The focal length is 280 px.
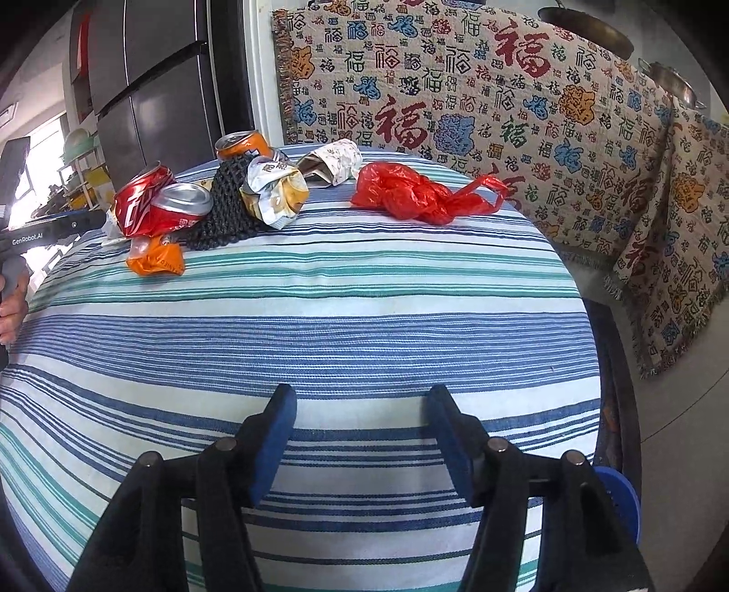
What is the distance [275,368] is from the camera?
0.140 meters

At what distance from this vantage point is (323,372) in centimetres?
13.9

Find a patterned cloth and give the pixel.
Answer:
(455, 90)

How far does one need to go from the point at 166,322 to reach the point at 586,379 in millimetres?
276

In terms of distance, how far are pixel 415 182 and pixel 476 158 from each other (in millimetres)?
427

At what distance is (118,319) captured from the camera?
0.162 m

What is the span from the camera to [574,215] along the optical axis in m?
0.512

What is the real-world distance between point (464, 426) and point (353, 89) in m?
0.648

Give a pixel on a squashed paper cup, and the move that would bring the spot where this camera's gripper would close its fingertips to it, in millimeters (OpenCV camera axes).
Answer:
(332, 161), offset (-30, -202, 141)

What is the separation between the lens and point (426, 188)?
0.220 metres

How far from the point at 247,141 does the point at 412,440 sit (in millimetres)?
307

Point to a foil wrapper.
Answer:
(273, 191)

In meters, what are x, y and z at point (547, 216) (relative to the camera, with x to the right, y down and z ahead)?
(0.463, -0.242, 0.544)

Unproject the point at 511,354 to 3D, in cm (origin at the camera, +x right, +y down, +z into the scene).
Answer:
(8.7, 2.3, 14.3)

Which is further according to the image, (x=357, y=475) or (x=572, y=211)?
(x=572, y=211)

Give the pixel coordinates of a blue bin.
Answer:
(614, 496)

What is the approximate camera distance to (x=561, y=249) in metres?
0.591

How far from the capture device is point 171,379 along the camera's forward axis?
0.132 meters

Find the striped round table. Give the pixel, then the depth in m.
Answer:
(320, 329), 0.157 m

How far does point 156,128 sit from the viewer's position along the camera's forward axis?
1.942 feet

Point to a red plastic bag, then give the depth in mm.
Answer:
(410, 193), 217 mm

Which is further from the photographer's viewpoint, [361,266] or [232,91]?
[232,91]

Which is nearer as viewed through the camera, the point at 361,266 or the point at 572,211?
the point at 361,266
